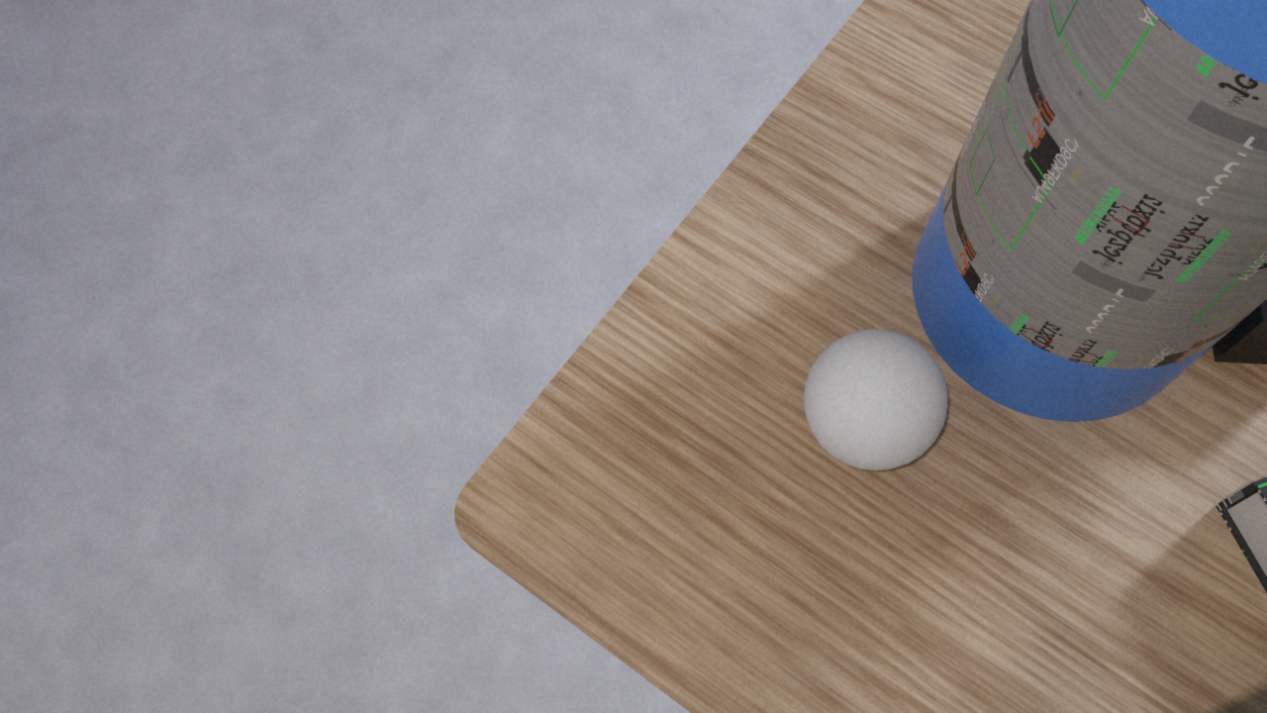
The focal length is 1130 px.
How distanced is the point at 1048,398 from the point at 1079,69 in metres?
0.122

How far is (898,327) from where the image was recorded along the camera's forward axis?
0.352 meters

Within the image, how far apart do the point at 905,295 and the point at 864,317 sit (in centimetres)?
1.5

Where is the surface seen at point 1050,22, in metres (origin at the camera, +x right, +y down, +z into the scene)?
(0.088, -0.070, 0.239)

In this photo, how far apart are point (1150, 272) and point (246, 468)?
1.142 meters

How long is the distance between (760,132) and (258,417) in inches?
40.10

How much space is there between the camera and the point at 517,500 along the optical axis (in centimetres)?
32.9

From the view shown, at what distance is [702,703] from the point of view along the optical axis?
30.6cm

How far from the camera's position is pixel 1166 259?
0.251 meters

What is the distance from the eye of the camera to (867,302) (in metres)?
0.355

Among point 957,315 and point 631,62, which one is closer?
point 957,315

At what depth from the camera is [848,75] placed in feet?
1.280

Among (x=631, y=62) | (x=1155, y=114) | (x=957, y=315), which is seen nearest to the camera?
(x=1155, y=114)

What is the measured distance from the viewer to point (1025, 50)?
0.254 meters

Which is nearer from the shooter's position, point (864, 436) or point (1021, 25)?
point (1021, 25)

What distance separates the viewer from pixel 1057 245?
0.268 m

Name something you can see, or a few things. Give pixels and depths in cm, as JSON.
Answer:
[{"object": "ball", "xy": [875, 399], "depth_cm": 30.1}]

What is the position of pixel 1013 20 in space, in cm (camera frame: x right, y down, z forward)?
(13.4, -11.8, 40.0)
